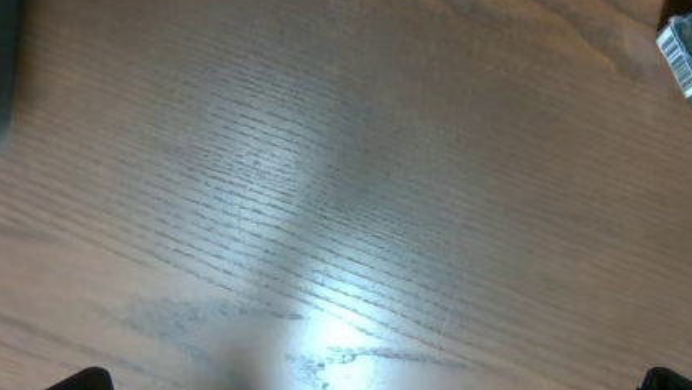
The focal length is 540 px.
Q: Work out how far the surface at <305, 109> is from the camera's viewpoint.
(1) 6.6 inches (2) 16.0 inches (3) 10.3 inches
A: 3
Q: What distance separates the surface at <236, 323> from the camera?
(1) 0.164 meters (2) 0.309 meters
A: 2
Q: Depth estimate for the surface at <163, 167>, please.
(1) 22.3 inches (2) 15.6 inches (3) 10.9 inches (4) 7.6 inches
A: 3
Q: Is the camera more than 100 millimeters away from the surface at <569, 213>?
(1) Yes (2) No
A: 1
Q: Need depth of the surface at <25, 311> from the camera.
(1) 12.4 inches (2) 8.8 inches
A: 1
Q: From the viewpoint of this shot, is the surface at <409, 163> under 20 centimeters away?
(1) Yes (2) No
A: 2
